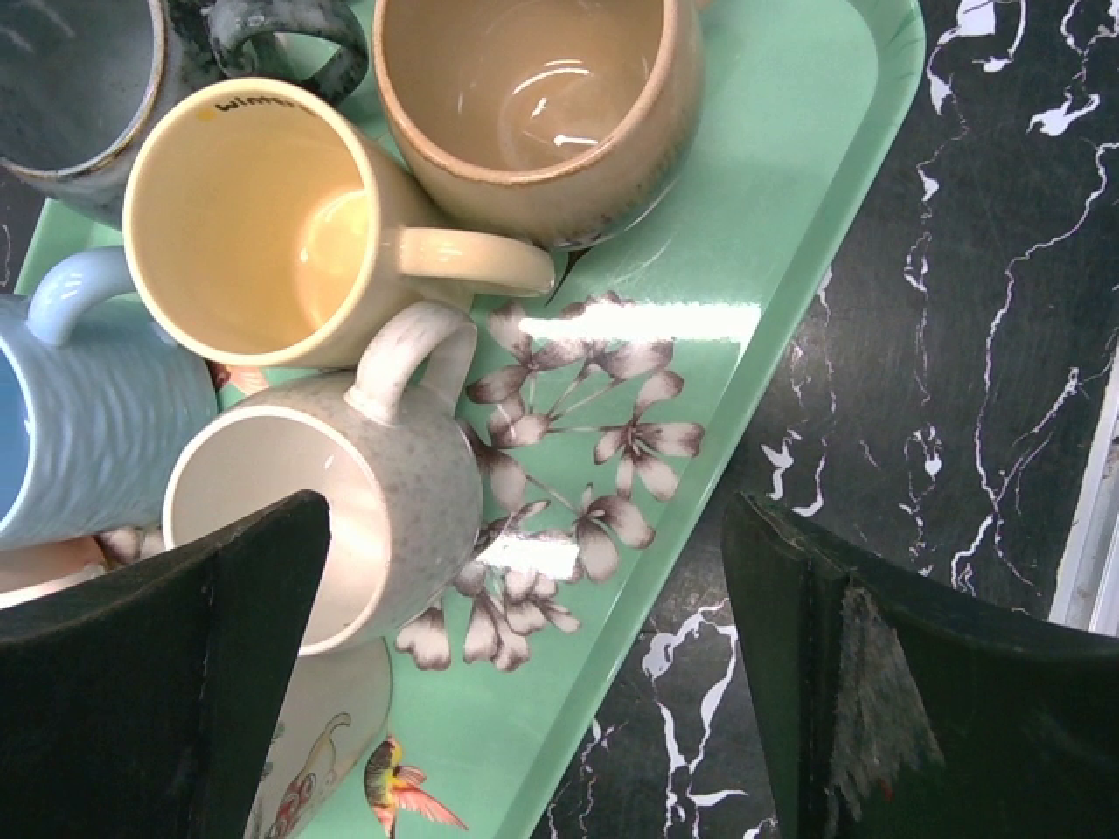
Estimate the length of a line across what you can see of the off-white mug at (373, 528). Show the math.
Physical size ~ 8.5 cm
Opposite edges: (290, 382), (420, 610)
Size in the image = sqrt((420 - 290)**2 + (610 - 382)**2) = 262 px
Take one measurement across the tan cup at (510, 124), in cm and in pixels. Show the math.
Physical size ~ 8.9 cm
Opposite edges: (390, 124), (696, 124)
Size in the image = 696 - 390 = 306 px
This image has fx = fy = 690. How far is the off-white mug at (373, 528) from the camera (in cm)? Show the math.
Distance from the camera = focal length * physical size / size in the image = 690 * 8.5 / 262 = 22.4 cm
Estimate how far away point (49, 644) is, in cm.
6.5
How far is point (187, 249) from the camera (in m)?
0.22
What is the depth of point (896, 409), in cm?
26.2
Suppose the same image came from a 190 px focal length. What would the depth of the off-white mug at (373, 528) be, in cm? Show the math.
Distance from the camera = focal length * physical size / size in the image = 190 * 8.5 / 262 = 6.2 cm
